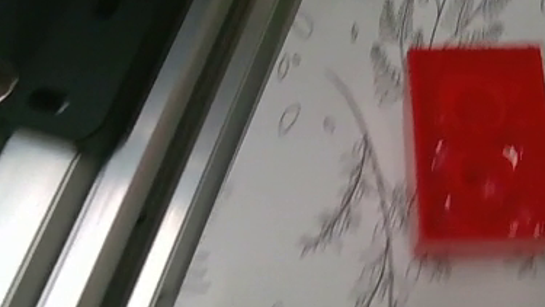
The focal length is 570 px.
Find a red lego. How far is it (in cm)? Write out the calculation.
Location: (483, 166)
Edges: (479, 48), (490, 252)
Apparent span = √((490 - 479)² + (252 - 48)²) = 204 px
Real span ≈ 5.1 cm
Distance from the camera = focal length × real span / apparent span = 570 × 5.1 / 204 = 14.2 cm
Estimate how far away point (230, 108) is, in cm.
15.9
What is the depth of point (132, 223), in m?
0.15
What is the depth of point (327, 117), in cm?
15.7
